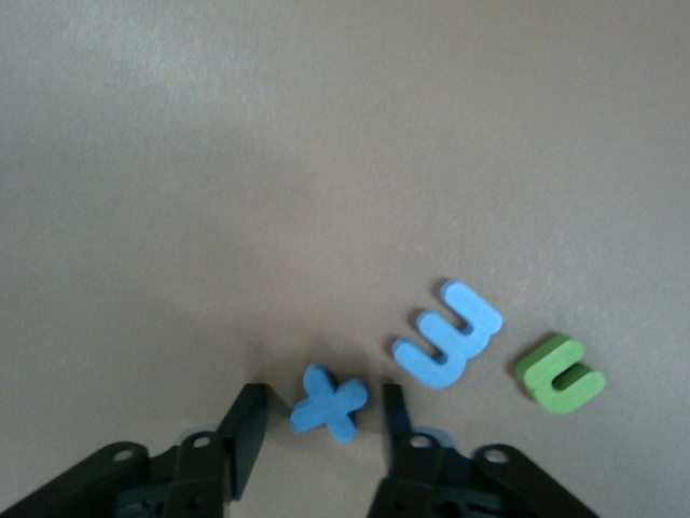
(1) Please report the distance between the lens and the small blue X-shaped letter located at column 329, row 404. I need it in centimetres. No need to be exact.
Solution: 15cm
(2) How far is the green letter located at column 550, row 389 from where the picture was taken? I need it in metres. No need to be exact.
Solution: 0.15m
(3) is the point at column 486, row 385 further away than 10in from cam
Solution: No
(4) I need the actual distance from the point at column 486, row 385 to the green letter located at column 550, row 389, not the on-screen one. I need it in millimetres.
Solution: 22mm
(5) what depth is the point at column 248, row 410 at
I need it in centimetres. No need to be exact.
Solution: 14cm
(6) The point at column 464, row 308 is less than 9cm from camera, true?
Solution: No
